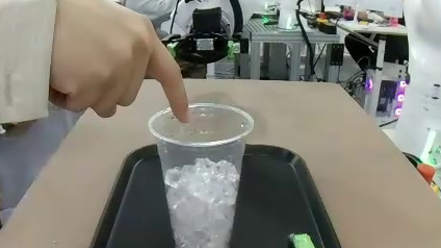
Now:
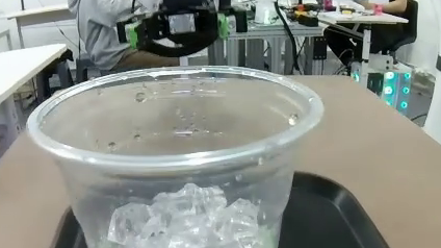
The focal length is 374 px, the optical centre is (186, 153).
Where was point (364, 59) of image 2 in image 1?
[378, 67]
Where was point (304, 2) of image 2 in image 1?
[326, 10]
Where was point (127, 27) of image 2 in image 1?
[168, 45]
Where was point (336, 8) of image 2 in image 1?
[354, 18]
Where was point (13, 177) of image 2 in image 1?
[86, 140]
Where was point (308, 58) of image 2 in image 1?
[326, 63]
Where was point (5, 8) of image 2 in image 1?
out of view
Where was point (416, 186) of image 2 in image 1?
[356, 163]
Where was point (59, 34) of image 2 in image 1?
hidden
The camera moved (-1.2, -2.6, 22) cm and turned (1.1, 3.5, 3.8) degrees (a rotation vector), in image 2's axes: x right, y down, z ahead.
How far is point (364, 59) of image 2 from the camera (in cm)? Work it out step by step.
Match in image 1: (378, 67)
Lens distortion: too large to triangulate
Depth by eye ≈ 230.4 cm
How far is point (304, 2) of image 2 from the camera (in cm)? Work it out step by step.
Match in image 1: (326, 10)
Lens distortion: too large to triangulate
Depth by eye ≈ 242.0 cm
